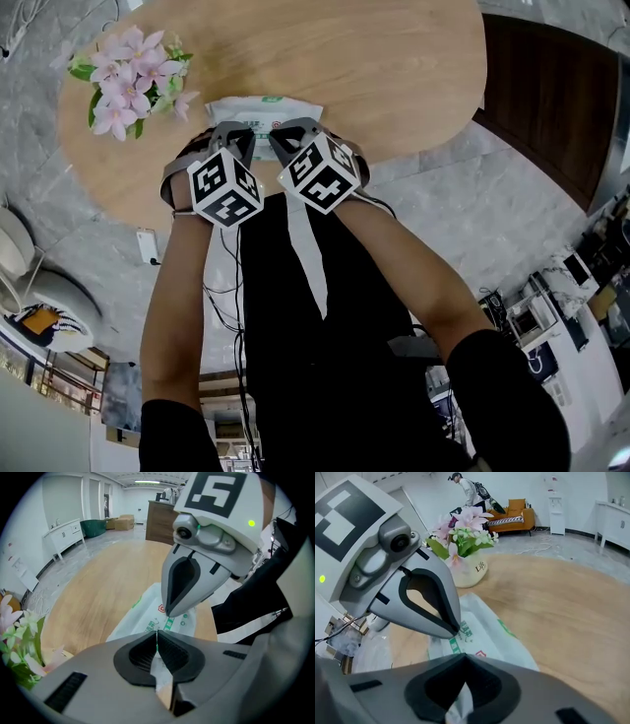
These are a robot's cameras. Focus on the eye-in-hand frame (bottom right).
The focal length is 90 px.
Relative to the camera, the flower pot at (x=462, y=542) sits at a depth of 7.0 in.
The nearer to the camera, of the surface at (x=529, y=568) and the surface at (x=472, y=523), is the surface at (x=472, y=523).
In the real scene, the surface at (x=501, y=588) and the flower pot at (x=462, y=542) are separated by 5.2 in, point to point.
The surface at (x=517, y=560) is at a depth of 11.0 in.
